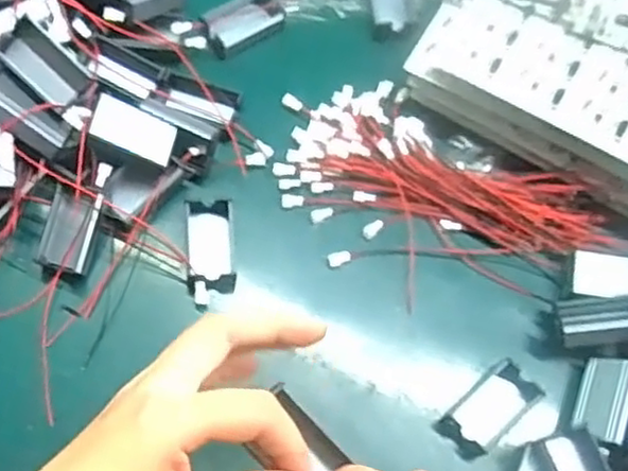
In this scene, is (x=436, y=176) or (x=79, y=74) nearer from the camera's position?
(x=79, y=74)

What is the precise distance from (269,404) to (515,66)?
288 mm

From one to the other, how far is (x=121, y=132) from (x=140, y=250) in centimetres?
7.1

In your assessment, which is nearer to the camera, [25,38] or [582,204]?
[25,38]

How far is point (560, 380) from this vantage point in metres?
0.45

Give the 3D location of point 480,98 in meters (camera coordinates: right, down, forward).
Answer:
(0.103, -0.086, 0.495)

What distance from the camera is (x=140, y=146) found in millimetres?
434

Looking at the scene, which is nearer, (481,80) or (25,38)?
(25,38)

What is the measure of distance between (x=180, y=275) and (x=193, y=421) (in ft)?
0.58

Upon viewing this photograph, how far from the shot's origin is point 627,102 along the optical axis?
0.47 m

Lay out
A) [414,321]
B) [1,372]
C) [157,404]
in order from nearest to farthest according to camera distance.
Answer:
[157,404], [1,372], [414,321]

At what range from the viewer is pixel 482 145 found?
49.4 centimetres

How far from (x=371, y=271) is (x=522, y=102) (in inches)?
5.26

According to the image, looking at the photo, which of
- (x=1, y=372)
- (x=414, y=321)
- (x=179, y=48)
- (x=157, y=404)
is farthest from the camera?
(x=179, y=48)

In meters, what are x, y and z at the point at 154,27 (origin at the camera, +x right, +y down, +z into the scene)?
(-0.108, -0.137, 0.490)

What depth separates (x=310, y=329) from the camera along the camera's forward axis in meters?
0.32

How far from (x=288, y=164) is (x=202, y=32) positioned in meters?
0.11

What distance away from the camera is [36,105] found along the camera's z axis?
40.7 centimetres

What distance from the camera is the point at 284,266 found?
0.45m

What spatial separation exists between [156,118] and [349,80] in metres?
0.14

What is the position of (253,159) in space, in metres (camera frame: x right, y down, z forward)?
(-0.041, -0.047, 0.469)

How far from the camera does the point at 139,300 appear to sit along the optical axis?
42.2 cm

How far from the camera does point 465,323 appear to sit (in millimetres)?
448
